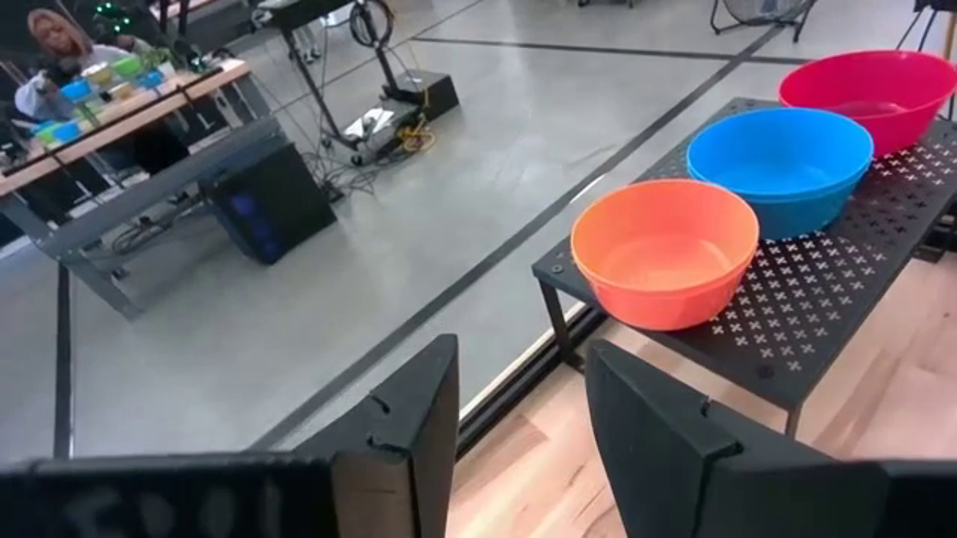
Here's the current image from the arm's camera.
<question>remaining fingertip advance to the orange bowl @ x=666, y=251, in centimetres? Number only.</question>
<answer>25.3</answer>
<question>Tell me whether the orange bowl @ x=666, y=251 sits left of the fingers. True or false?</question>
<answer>False.</answer>
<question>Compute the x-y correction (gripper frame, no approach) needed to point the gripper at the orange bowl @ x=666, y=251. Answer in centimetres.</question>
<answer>right: 12.7 / down: 5.4</answer>
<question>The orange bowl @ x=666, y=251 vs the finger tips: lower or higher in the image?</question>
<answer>Higher.</answer>
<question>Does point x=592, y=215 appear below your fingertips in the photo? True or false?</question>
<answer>False.</answer>
